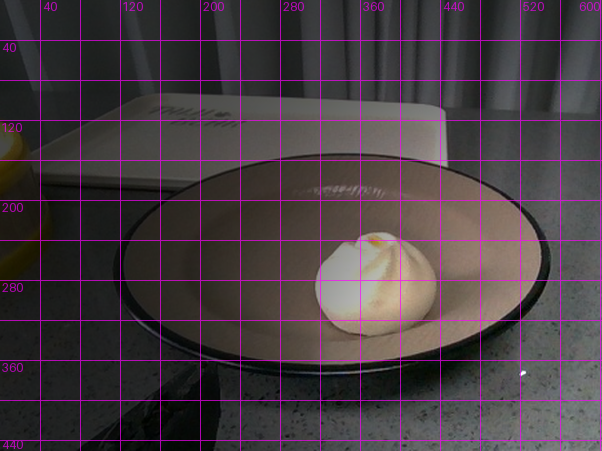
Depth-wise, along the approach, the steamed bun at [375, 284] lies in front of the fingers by 12.3 centimetres.
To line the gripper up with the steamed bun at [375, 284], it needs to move 1.1 centimetres to the left.
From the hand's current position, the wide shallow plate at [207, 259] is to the left.
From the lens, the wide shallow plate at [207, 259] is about 30.3 centimetres away.
